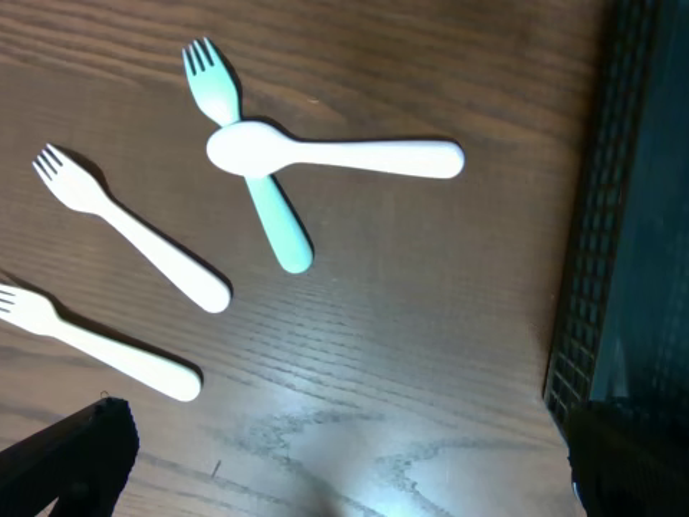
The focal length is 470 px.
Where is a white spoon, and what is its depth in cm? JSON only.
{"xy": [250, 150], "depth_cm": 29.1}
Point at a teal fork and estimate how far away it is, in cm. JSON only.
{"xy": [213, 85], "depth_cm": 28.8}
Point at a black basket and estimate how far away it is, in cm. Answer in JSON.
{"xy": [678, 318], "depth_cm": 28.4}
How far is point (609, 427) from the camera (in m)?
0.081
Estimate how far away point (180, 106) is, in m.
0.297
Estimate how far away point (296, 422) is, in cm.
31.3
